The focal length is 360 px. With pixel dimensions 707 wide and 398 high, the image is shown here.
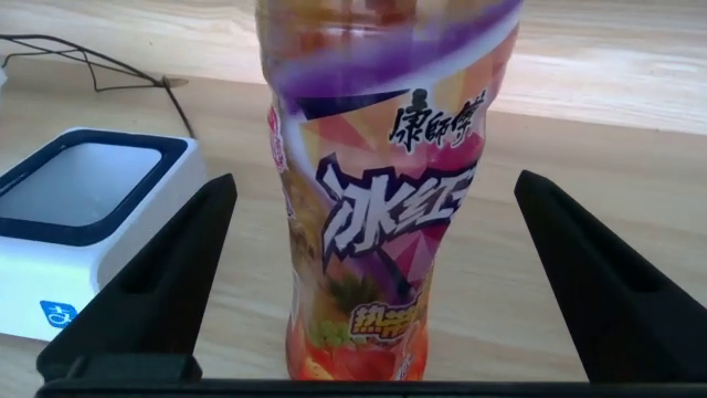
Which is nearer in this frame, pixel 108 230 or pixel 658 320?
pixel 658 320

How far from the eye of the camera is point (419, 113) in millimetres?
69

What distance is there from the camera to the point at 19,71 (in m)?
0.543

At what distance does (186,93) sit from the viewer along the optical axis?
49.4 cm

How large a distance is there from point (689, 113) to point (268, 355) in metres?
0.520

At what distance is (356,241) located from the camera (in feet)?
0.295

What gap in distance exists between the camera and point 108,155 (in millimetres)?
215

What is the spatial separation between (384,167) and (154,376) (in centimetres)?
5.4

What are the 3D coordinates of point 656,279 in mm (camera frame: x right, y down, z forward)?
(64, 17, 76)

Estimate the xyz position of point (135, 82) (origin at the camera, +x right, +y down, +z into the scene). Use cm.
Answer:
(-31.6, -17.2, 52.3)

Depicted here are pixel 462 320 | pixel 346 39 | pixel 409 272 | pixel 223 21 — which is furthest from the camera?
pixel 223 21

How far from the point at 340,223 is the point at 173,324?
4.2 cm

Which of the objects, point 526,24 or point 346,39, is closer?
point 346,39

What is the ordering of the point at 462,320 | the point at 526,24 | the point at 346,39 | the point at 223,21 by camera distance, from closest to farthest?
the point at 346,39, the point at 462,320, the point at 526,24, the point at 223,21

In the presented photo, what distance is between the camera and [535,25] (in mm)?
400

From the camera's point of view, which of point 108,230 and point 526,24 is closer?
point 108,230

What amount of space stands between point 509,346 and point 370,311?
0.128m

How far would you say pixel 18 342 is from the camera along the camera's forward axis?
18.5cm

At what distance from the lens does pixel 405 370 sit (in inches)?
5.40

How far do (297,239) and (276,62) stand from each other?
0.049m

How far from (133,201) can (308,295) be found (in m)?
0.122

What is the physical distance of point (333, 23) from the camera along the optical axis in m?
0.062

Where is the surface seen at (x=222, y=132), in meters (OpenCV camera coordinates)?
(-0.144, -0.075, 0.399)
